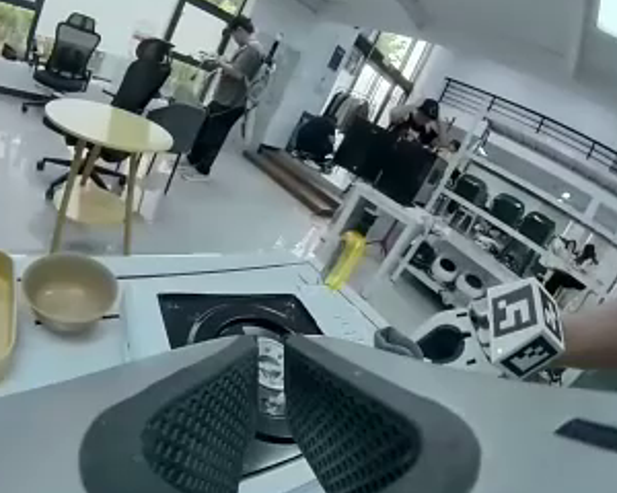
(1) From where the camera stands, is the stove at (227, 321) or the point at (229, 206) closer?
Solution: stove at (227, 321)
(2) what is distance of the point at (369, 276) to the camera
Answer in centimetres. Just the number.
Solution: 328.4
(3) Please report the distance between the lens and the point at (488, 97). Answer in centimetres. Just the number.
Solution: 602.8
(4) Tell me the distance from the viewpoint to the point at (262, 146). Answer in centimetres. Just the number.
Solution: 513.1
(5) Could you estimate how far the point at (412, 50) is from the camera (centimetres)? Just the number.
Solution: 524.3
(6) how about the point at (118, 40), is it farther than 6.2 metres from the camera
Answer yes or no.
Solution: No.
